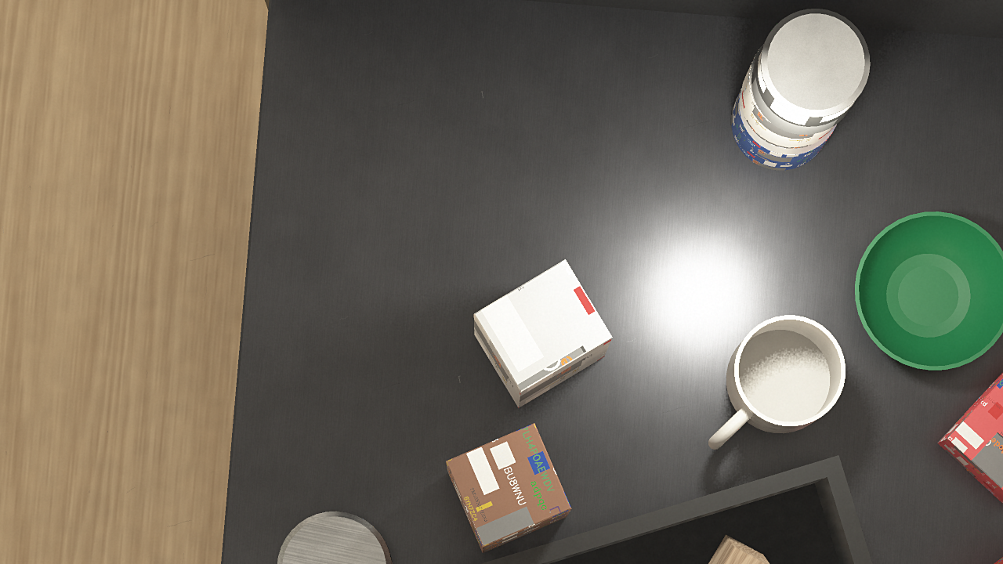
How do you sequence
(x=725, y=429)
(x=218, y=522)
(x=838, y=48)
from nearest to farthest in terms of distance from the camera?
1. (x=838, y=48)
2. (x=725, y=429)
3. (x=218, y=522)

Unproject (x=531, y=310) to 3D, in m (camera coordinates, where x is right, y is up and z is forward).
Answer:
(0.021, -0.020, 2.984)

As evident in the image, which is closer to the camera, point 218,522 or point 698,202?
point 698,202

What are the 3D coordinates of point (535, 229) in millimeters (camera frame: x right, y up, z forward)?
(26, 40, 3192)

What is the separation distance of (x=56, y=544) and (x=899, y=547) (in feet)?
3.792

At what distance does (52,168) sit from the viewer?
4.103 metres

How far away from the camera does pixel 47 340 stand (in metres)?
4.088

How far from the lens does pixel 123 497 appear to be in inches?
160.46

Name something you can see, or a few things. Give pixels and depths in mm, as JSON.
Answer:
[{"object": "can", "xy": [810, 71], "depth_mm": 2870}]

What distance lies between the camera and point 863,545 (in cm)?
305.3

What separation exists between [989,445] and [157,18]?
1278mm

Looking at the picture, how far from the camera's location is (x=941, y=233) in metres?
3.173

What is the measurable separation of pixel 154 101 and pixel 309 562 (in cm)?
106.4

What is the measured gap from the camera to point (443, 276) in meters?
3.188

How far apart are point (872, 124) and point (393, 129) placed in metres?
0.361

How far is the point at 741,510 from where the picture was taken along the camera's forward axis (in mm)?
3171

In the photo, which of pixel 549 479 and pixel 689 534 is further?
pixel 689 534

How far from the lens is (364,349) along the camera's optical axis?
318.4 cm
